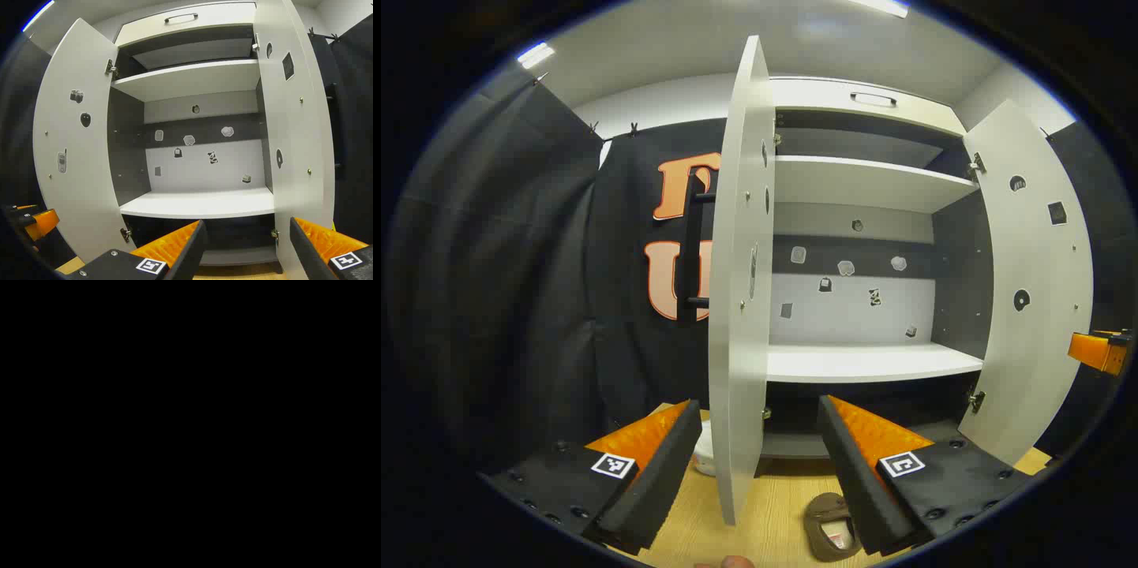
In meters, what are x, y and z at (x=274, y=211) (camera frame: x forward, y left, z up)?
(0.399, -0.227, -0.229)

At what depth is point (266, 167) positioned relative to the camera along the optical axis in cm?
64.1

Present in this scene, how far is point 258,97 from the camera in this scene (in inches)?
27.12

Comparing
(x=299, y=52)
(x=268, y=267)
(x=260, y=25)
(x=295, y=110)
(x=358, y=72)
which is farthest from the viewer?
(x=358, y=72)

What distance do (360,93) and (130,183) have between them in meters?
1.377

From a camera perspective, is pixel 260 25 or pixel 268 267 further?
pixel 268 267

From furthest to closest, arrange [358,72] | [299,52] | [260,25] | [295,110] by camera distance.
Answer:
[358,72] → [260,25] → [295,110] → [299,52]

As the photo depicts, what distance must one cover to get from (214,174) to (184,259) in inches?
27.29

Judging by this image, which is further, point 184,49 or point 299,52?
point 184,49

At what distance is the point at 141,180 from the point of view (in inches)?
30.24

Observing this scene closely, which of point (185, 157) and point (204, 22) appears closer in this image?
point (204, 22)

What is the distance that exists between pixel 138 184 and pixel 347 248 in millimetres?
762

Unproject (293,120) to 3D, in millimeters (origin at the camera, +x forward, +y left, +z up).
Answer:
(238, -167, 36)

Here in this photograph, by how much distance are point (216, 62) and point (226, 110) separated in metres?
0.303

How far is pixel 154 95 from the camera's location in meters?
0.779

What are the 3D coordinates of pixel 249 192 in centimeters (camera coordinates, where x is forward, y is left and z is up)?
(61.7, -23.5, -23.4)

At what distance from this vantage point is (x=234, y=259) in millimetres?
441

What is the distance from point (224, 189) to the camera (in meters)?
0.728

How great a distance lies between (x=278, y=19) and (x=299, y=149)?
279 mm

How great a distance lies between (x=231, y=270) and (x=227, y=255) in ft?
0.418

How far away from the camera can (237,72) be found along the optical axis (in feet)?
1.876

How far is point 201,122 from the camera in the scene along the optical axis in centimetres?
79.8

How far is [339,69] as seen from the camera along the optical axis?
30.71 inches
